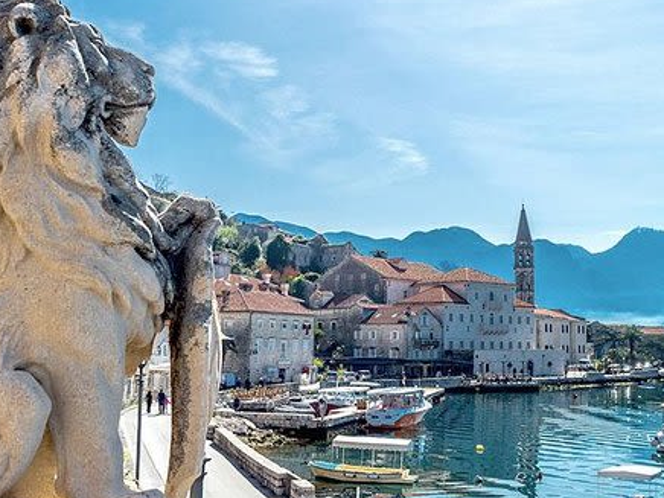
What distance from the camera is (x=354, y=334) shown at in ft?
253

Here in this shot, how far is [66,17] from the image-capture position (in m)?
3.14

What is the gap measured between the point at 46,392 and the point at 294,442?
3647 cm

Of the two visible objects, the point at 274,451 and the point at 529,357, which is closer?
the point at 274,451

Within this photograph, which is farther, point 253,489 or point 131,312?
point 253,489

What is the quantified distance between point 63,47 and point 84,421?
4.31ft

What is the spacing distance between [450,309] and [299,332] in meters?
18.7

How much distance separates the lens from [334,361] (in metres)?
73.9

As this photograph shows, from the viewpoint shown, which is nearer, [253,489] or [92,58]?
[92,58]

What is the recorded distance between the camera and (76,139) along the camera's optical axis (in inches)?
115

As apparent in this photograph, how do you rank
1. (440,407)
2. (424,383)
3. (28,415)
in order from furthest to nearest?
(424,383) > (440,407) > (28,415)

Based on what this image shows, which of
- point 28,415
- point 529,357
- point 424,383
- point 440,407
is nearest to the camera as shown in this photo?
point 28,415

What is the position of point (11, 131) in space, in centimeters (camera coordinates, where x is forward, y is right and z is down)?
(291, -110, -40)

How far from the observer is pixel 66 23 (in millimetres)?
3080

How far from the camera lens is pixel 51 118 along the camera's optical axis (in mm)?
2897

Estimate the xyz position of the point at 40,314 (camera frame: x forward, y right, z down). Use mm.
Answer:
(2819, -971, 220)

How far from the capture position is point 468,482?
96.6 feet

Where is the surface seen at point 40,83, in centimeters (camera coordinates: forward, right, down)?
(293, -101, -58)

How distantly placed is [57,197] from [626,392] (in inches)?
2885

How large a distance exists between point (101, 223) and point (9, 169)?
14.0 inches

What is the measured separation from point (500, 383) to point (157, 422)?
43628 millimetres

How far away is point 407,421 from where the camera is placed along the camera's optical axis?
43.3 meters

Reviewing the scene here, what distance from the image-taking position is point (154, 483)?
16.5 metres
